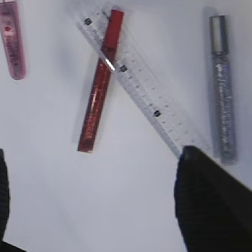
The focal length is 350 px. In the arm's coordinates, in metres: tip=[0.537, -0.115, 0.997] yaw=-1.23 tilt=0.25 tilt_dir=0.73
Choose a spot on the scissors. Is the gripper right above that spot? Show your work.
Scissors: at (5, 11)
Spot straight below the gripper: (106, 68)
Gap right in the image ≈ -0.090 m
Gap up in the image ≈ 0.049 m
Image right, in the arm's axes = (cos(yaw), sin(yaw)) = (cos(-1.23), sin(-1.23)) = (0.334, -0.942)
Image up, in the arm's axes = (-sin(yaw), cos(yaw)) = (0.942, 0.334)
Move = gap right · image right + gap up · image up = -0.090 · (0.334, -0.942) + 0.049 · (0.942, 0.334) = (0.016, 0.101) m
Goal = tip + move = (0.537, -0.115) + (0.016, 0.101) = (0.553, -0.014) m
Length of the move = √(0.016² + 0.101²) = 0.102 m
Lined up (within 0.02 m)? 0.102 ≥ 0.02, so no
